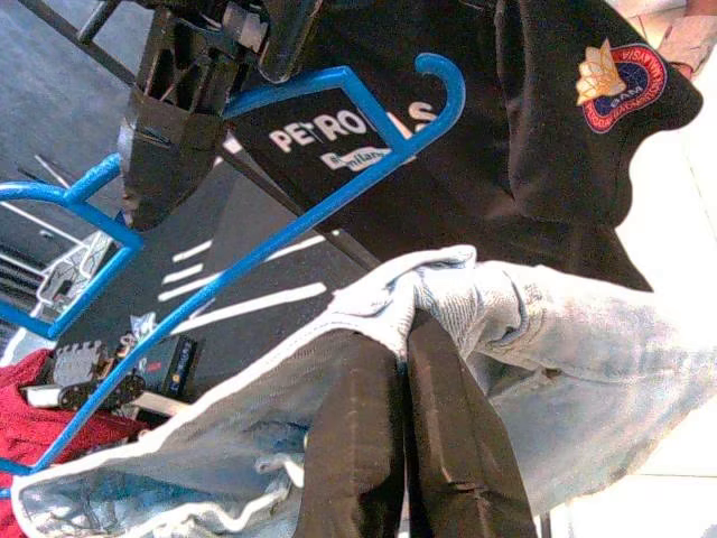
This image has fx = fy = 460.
### The round red-and-yellow badge at column 621, row 76 and pixel column 436, row 467: which of them is farther from the lens?
The round red-and-yellow badge at column 621, row 76

### Is pixel column 575, row 387 at less than 0.06 m from the camera?
No

### Please report the distance between the lens and pixel column 413, row 261.
Roughly 0.112 m

### how far between the round red-and-yellow badge at column 621, row 76 and pixel column 261, row 466
Roughly 0.387 m

### Of pixel column 484, row 460 and pixel column 261, row 466, which sits deeper in the scene?
Pixel column 261, row 466

### Is it the case that pixel column 552, row 101 is closer to the camera than pixel column 455, row 461?
No

